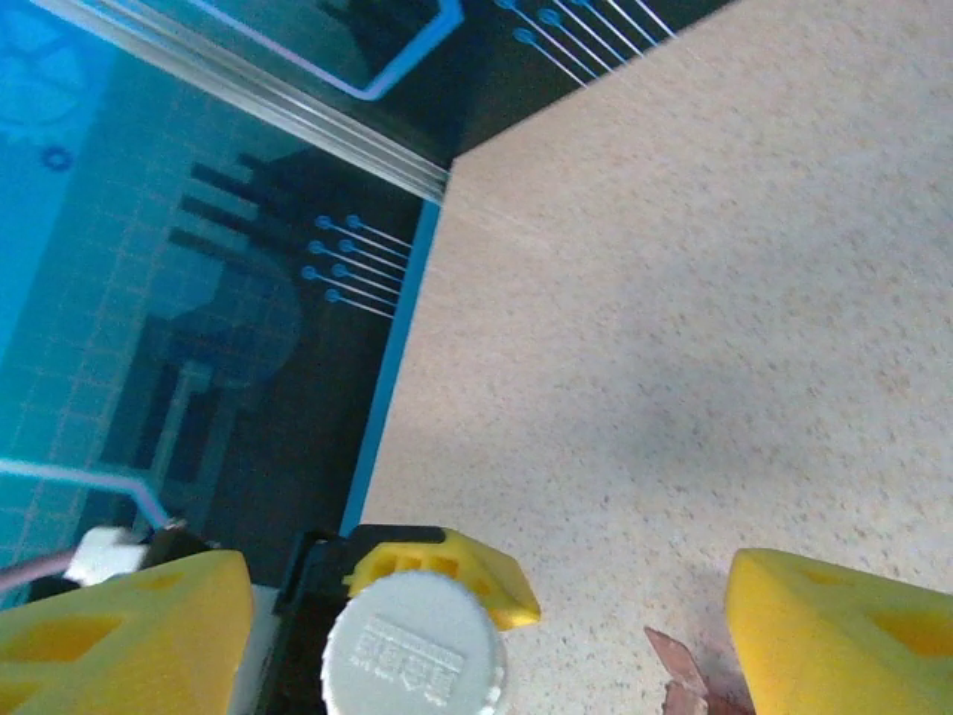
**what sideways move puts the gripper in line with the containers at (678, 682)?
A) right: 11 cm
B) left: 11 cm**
A)

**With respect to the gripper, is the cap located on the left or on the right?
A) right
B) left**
B)

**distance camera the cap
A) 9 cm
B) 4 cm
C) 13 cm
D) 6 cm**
C)

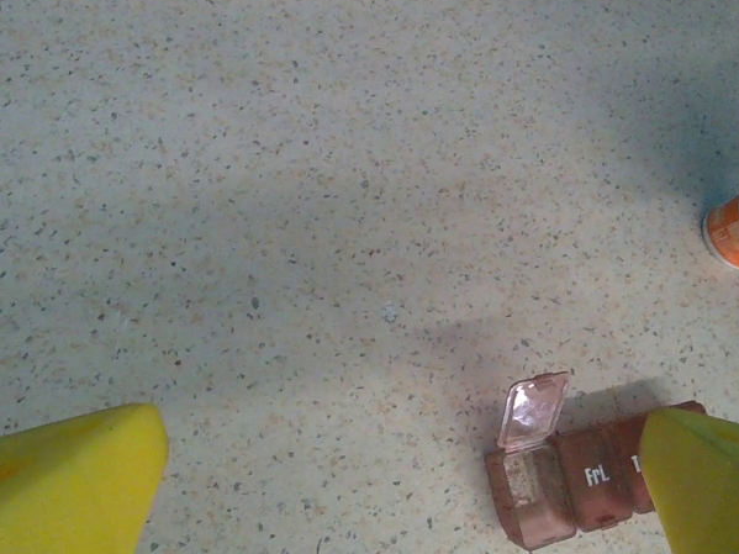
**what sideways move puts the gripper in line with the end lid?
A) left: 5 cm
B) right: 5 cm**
B)

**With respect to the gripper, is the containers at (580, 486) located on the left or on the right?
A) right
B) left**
A)

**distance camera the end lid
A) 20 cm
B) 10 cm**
A)

